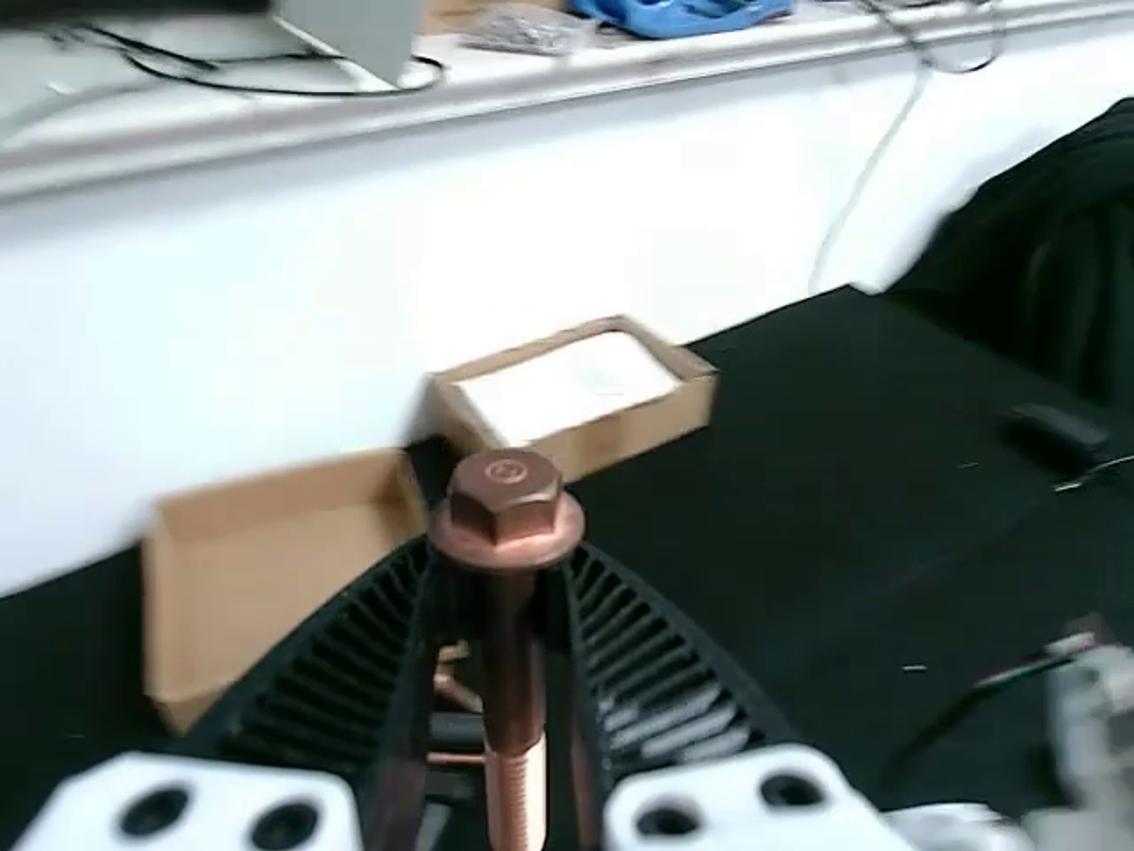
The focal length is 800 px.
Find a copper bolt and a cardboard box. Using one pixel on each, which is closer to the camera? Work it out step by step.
Copper bolt: at (505, 523), depth: about 11.3 cm
Cardboard box: at (250, 554), depth: about 49.5 cm
Compare the depths: 11.3 < 49.5
Answer: copper bolt
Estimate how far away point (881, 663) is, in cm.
45.9
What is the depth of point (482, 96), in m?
0.487
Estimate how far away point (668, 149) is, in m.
0.606
